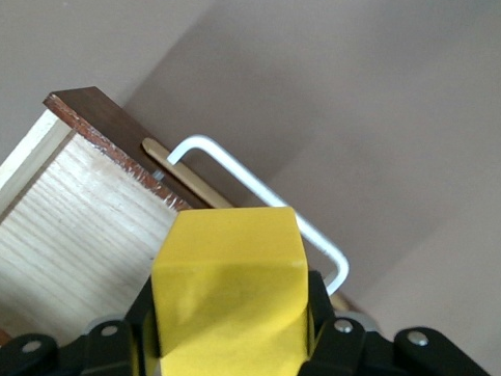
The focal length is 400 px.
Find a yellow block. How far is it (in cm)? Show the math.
Position in the image: (230, 267)
Edge pixels: (154, 303), (307, 298)
Span in pixels = √((307 − 154)² + (303 − 298)²) = 153 px
Actual span ≈ 4.9 cm
Distance = focal length × actual span ÷ span in pixels = 400 × 4.9 ÷ 153 = 12.8 cm
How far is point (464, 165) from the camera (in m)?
0.44
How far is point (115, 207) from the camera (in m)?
0.33
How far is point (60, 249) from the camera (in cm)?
33.1
